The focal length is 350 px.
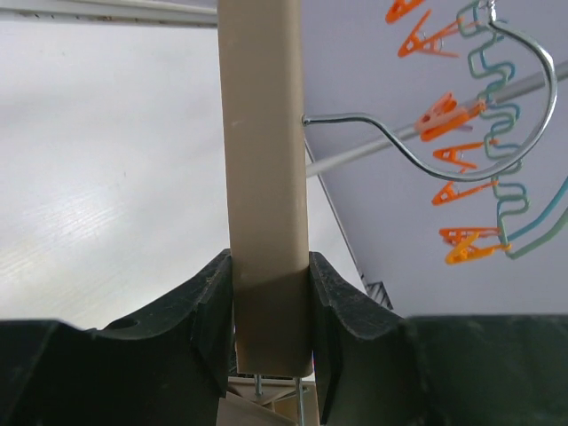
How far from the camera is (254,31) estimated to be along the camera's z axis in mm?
115

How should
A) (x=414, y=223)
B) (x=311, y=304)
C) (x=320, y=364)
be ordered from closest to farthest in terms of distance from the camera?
(x=320, y=364) < (x=311, y=304) < (x=414, y=223)

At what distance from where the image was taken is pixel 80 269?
0.373 m

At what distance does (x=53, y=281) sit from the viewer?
35.1 cm

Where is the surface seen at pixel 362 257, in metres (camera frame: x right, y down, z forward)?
(0.206, 0.108, 0.945)

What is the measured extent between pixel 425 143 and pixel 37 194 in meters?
0.694

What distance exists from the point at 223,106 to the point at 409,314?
0.952 metres

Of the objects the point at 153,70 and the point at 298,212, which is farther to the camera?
the point at 153,70

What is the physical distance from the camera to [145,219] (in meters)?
0.447

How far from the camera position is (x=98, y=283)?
0.385 meters

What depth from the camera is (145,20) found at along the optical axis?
1.703 feet

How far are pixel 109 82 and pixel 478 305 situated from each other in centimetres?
89.6

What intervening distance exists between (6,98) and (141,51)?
20.3 cm

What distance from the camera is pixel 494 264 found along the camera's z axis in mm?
787

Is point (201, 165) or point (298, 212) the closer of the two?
point (298, 212)

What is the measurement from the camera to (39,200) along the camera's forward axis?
35.6 cm

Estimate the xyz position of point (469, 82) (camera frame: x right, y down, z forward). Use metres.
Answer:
(0.355, -0.262, 0.669)
